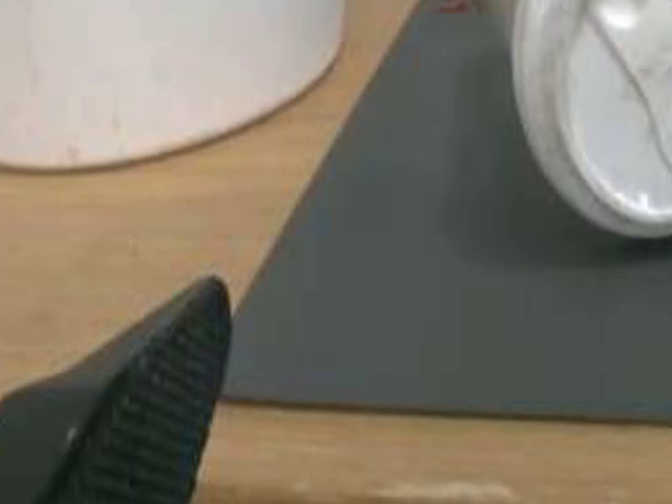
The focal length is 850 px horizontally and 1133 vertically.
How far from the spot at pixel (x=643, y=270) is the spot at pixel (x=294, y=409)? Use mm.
108

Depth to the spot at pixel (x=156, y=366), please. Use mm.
102

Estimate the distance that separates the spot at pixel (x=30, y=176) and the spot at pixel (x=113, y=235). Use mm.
71

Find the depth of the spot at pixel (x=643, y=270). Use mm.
248

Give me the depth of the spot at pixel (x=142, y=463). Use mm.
99

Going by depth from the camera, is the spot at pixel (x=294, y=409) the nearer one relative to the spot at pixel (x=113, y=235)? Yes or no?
yes

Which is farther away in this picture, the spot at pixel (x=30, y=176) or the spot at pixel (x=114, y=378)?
spot at pixel (x=30, y=176)

